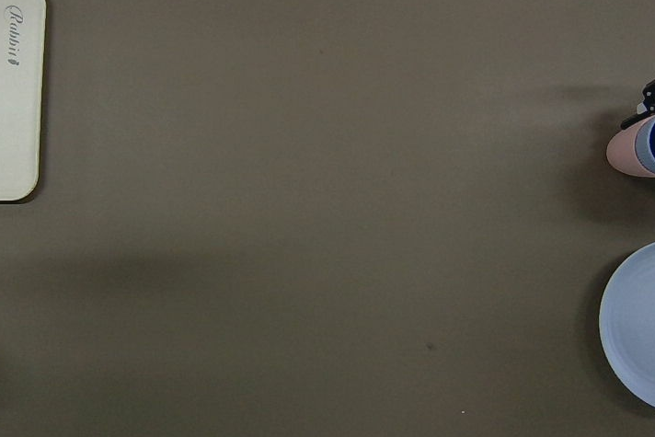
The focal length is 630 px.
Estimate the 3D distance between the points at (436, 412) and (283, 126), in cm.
43.2
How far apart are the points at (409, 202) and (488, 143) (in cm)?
13.8
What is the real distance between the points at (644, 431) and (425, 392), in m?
0.29
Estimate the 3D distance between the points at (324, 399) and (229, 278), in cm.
20.3
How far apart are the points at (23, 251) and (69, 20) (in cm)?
32.5
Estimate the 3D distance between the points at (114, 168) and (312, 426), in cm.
43.5
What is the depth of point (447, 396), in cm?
82.6
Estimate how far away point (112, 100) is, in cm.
87.8
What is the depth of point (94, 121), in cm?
87.4
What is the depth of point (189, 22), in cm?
88.6
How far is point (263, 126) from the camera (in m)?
0.87
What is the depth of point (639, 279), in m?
0.84
